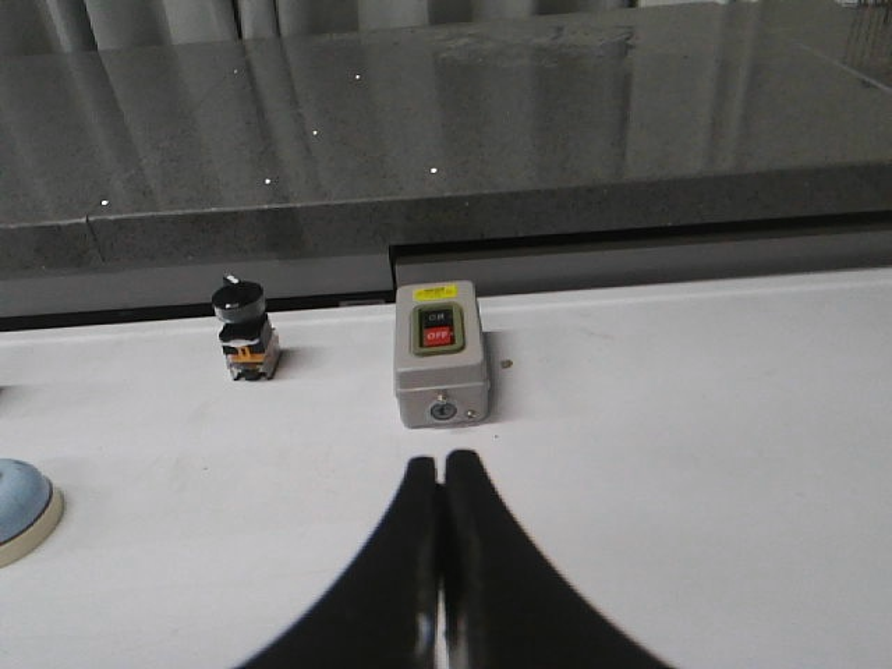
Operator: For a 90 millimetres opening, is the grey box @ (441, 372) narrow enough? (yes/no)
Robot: Yes
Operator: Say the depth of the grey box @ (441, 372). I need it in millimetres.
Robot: 414 millimetres
